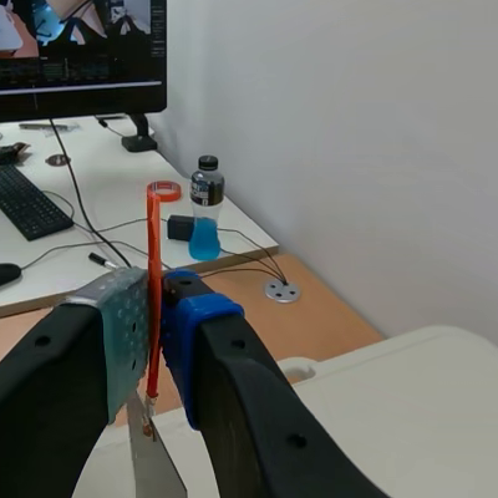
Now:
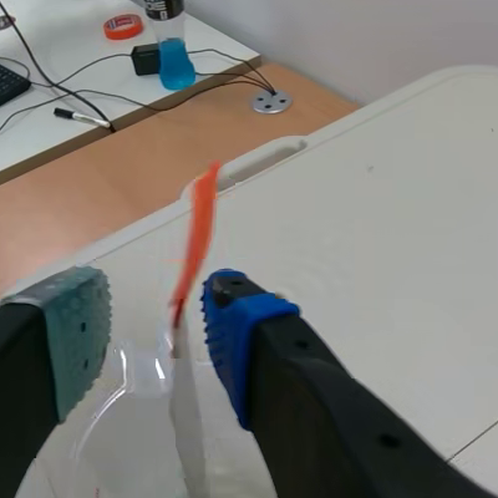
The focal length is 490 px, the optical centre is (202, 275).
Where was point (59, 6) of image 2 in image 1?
[111, 158]
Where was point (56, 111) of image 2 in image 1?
[91, 255]
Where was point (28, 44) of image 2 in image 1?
[78, 185]
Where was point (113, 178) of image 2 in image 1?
hidden
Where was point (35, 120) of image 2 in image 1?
[70, 258]
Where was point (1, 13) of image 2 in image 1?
[60, 151]
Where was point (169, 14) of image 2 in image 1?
[210, 202]
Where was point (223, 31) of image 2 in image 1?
[249, 215]
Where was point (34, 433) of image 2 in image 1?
on the gripper
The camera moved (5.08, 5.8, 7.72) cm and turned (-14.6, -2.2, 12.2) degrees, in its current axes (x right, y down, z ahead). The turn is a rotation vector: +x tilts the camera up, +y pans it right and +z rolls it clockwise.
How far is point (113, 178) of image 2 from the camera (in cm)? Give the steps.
In image 1: hidden, so can't triangulate
Depth ≈ 79.1 cm
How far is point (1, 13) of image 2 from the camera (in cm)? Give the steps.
In image 1: (60, 151)
Lens distortion: too large to triangulate
Depth ≈ 128.9 cm
